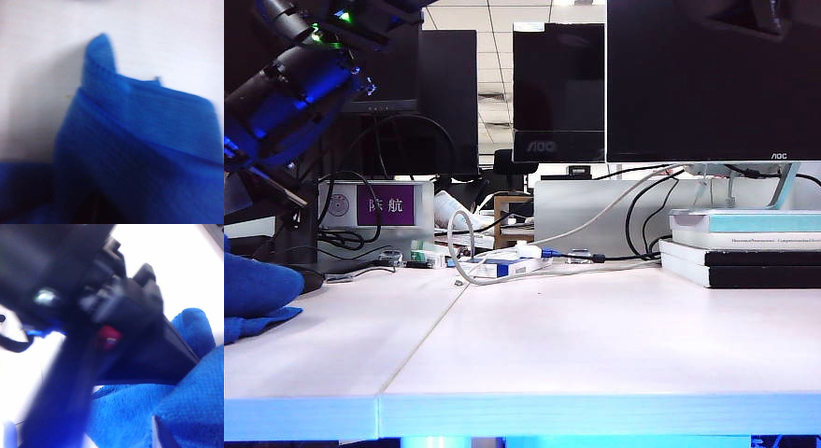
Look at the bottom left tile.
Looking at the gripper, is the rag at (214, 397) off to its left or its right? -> Pretty sure it's right.
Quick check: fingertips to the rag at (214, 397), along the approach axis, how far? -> The rag at (214, 397): 16 mm.
